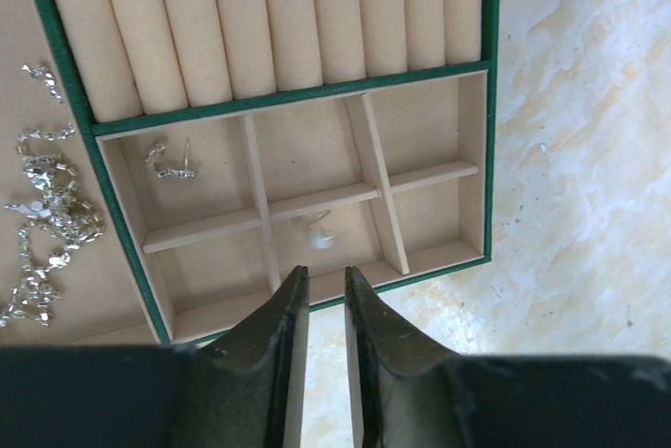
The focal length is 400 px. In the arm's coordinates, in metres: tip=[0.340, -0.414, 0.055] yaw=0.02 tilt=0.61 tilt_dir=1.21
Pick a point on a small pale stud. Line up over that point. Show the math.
Small pale stud: pixel (321, 234)
Going straight down, the gripper lands at: (308, 247)
Error right in the picture: about 0.006 m
Error up in the picture: about 0.005 m
Picture right, in the arm's axes = (cos(yaw), sin(yaw)) = (cos(0.02), sin(0.02)) = (1.000, 0.020)
Picture up, in the arm's axes = (-sin(yaw), cos(yaw)) = (-0.020, 1.000)
Move = error right * picture right + error up * picture up = 0.006 * (1.000, 0.020) + 0.005 * (-0.020, 1.000) = (0.006, 0.005) m
New position = tip + move = (0.340, -0.414) + (0.006, 0.005) = (0.346, -0.409) m
Length of the move = sqrt(0.006^2 + 0.005^2) = 0.008 m
Lined up before the move (within 0.02 m)? 0.008 < 0.02, so yes
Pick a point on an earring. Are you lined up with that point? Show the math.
Earring: pixel (185, 175)
Going straight down, the gripper lands at: (308, 247)
Error right in the picture: about -0.048 m
Error up in the picture: about 0.035 m
Picture right, in the arm's axes = (cos(yaw), sin(yaw)) = (cos(0.02), sin(0.02)) = (1.000, 0.020)
Picture up, in the arm's axes = (-sin(yaw), cos(yaw)) = (-0.020, 1.000)
Move = error right * picture right + error up * picture up = -0.048 * (1.000, 0.020) + 0.035 * (-0.020, 1.000) = (-0.049, 0.034) m
New position = tip + move = (0.340, -0.414) + (-0.049, 0.034) = (0.291, -0.380) m
Length of the move = sqrt((-0.049)^2 + 0.034^2) = 0.060 m
Lined up (within 0.02 m)? 0.060 >= 0.02, so no
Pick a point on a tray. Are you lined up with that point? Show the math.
Tray: pixel (487, 169)
Going straight down, the gripper lands at: (308, 247)
Error right in the picture: about 0.075 m
Error up in the picture: about 0.034 m
Picture right, in the arm's axes = (cos(yaw), sin(yaw)) = (cos(0.02), sin(0.02)) = (1.000, 0.020)
Picture up, in the arm's axes = (-sin(yaw), cos(yaw)) = (-0.020, 1.000)
Move = error right * picture right + error up * picture up = 0.075 * (1.000, 0.020) + 0.034 * (-0.020, 1.000) = (0.074, 0.036) m
New position = tip + move = (0.340, -0.414) + (0.074, 0.036) = (0.414, -0.378) m
Length of the move = sqrt(0.074^2 + 0.036^2) = 0.082 m
Lined up (within 0.02 m)? 0.082 >= 0.02, so no
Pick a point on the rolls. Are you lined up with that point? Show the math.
Rolls: pixel (270, 46)
Going straight down, the gripper lands at: (308, 247)
Error right in the picture: about -0.016 m
Error up in the picture: about 0.079 m
Picture right, in the arm's axes = (cos(yaw), sin(yaw)) = (cos(0.02), sin(0.02)) = (1.000, 0.020)
Picture up, in the arm's axes = (-sin(yaw), cos(yaw)) = (-0.020, 1.000)
Move = error right * picture right + error up * picture up = -0.016 * (1.000, 0.020) + 0.079 * (-0.020, 1.000) = (-0.018, 0.079) m
New position = tip + move = (0.340, -0.414) + (-0.018, 0.079) = (0.322, -0.335) m
Length of the move = sqrt((-0.018)^2 + 0.079^2) = 0.081 m
Lined up (within 0.02 m)? 0.081 >= 0.02, so no
